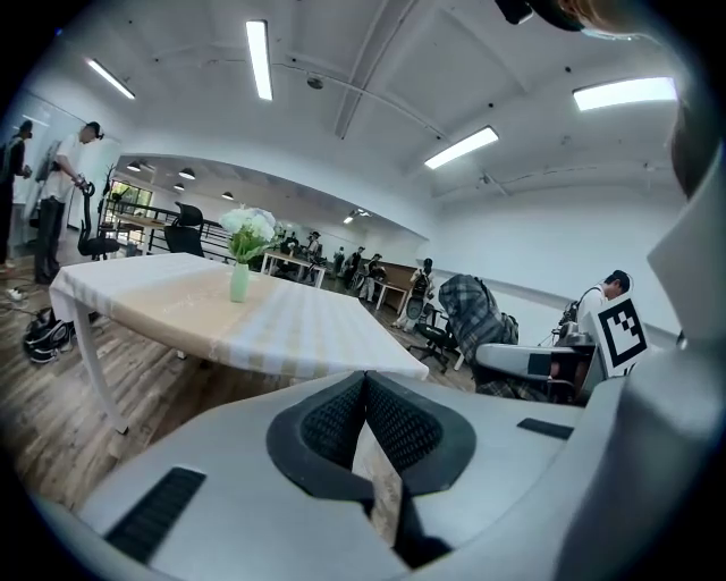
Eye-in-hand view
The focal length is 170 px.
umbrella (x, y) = no umbrella in view
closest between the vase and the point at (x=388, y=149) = vase
